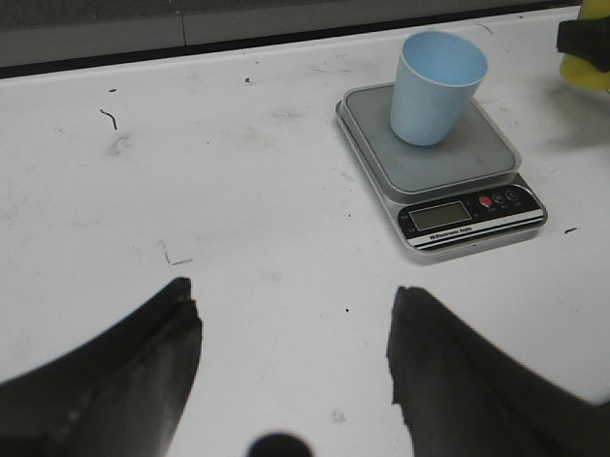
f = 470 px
The depth of the spot at pixel (x=439, y=254) is 411 millimeters.
Given the spot at pixel (x=242, y=352) and the spot at pixel (x=96, y=183), the farther one from the lens is the spot at pixel (x=96, y=183).
The spot at pixel (x=96, y=183) and the spot at pixel (x=439, y=254) are 317 millimeters apart.
In this image, the depth of the spot at pixel (x=78, y=216) is roughly 419 millimeters.
From the viewpoint of this photo, the spot at pixel (x=595, y=329) is 400 millimeters away.
The distance from the camera to the spot at pixel (x=592, y=174) is 506 millimeters.
